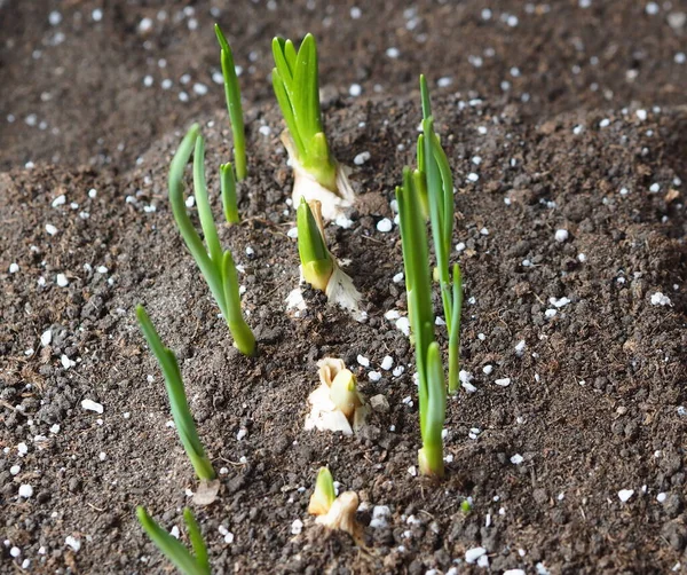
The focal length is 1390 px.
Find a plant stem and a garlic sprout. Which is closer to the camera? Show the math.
Plant stem: at (175, 398), depth ≈ 54.8 cm
Garlic sprout: at (307, 128), depth ≈ 65.9 cm
Comparison: 54.8 < 65.9
Closer: plant stem
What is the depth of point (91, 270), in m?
0.682
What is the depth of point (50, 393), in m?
0.635
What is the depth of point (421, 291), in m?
0.543
